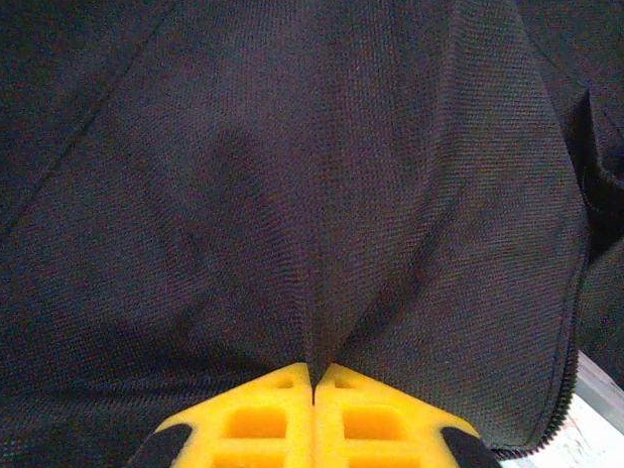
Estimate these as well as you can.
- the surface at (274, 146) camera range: 10 cm.
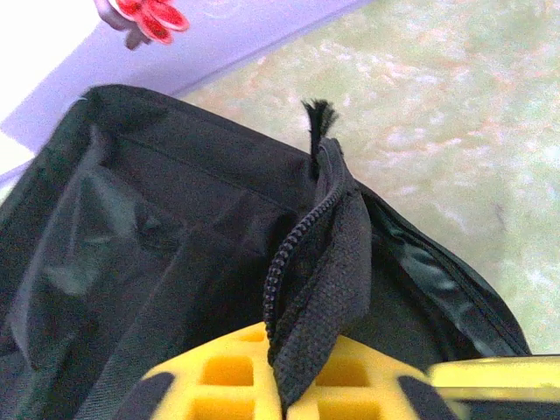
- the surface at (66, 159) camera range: 34 cm.
